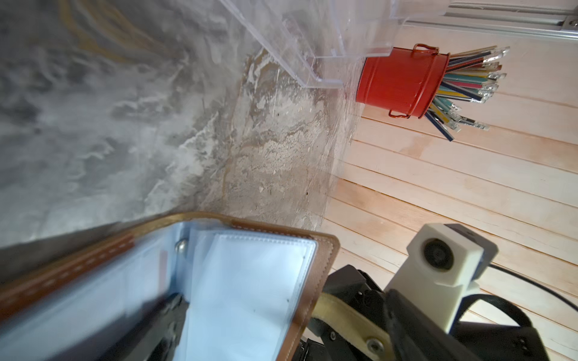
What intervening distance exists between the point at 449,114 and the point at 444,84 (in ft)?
0.142

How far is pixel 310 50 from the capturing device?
0.478ft

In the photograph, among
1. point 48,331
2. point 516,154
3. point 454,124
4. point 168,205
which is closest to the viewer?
point 48,331

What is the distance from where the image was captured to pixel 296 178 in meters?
0.224

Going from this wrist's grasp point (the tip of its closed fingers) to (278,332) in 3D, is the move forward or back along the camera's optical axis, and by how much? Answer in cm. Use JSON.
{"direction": "forward", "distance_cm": 2.3}

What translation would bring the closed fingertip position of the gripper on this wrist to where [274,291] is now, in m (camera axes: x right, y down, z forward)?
(-0.004, -0.001, 0.010)

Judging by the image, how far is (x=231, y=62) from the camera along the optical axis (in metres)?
0.087

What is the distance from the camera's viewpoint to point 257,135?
4.87 inches

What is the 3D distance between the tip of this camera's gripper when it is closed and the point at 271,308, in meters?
0.018

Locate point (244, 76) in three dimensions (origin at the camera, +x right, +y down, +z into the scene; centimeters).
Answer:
(-1.8, -4.9, 9.7)

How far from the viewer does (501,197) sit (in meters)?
0.517

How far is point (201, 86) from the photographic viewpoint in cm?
7.8

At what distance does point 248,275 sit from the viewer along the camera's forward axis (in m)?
0.097

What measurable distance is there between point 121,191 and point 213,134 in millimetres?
41

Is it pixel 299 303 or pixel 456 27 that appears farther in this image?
pixel 456 27

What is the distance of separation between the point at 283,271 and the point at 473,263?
0.123m

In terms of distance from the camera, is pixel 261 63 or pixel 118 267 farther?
pixel 261 63

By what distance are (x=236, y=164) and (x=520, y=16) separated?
741mm

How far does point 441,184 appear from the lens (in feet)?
1.848

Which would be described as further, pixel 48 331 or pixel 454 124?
pixel 454 124

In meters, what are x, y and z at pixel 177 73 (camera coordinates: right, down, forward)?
(-0.035, -0.035, 0.068)

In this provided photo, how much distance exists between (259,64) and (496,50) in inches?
14.67

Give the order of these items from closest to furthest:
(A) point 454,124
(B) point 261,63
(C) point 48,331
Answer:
(C) point 48,331, (B) point 261,63, (A) point 454,124

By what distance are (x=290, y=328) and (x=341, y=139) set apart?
1.116 ft

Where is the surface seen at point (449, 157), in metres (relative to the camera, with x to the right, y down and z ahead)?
(0.452, -0.074, 0.550)

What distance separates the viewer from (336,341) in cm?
17.4

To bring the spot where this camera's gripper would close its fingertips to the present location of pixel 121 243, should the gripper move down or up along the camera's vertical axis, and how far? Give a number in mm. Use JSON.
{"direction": "up", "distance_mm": 33}
